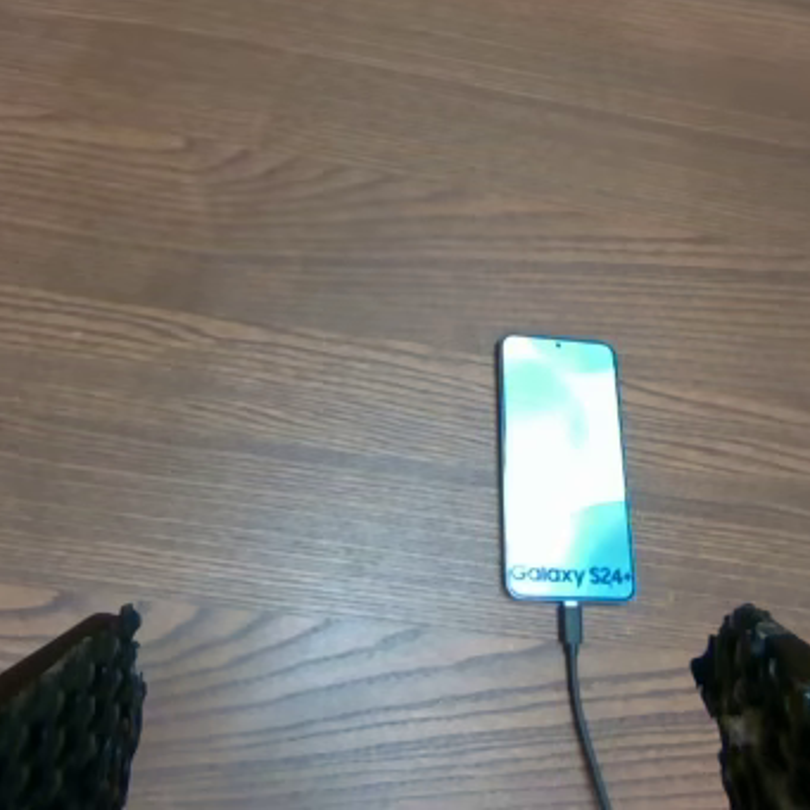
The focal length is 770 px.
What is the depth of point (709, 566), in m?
0.456
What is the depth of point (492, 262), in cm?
50.2
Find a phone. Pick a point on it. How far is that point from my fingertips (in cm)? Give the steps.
Where the fingertips would meet: at (392, 657), depth ~ 9.5 cm
Phone: at (566, 511), depth ~ 44.4 cm
Forward = object depth - fingertip depth = 44.4 - 9.5 = 34.9 cm
Right of the fingertips ~ 9.6 cm
Down from the fingertips ~ 4.0 cm
Distance = sqrt(forward**2 + right**2 + down**2) = sqrt(34.9**2 + 9.6**2 + 4.0**2) = 36.4 cm
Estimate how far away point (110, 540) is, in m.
0.398
